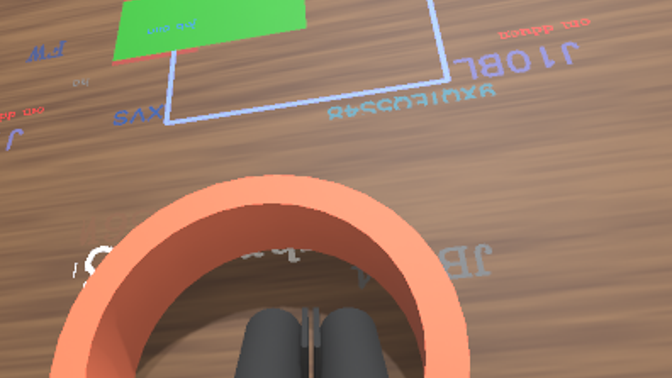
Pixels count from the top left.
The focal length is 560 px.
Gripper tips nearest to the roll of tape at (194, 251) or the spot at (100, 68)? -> roll of tape
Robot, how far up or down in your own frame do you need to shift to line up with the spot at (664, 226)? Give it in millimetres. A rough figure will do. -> up: 24
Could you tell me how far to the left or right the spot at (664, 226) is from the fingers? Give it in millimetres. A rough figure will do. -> right: 91
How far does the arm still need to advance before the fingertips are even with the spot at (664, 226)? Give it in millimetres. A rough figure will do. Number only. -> 25
